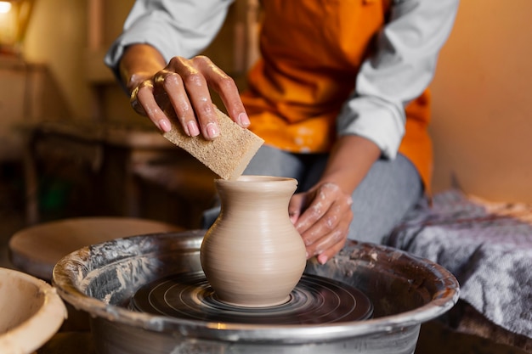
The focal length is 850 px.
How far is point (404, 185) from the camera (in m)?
1.43
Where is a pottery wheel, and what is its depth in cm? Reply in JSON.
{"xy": [293, 311], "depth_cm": 102.0}
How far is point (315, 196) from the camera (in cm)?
115.8
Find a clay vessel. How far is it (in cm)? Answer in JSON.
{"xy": [253, 242], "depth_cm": 100.9}
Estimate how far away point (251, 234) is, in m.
1.01
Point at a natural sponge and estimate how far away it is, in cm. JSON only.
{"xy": [218, 148], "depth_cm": 101.5}
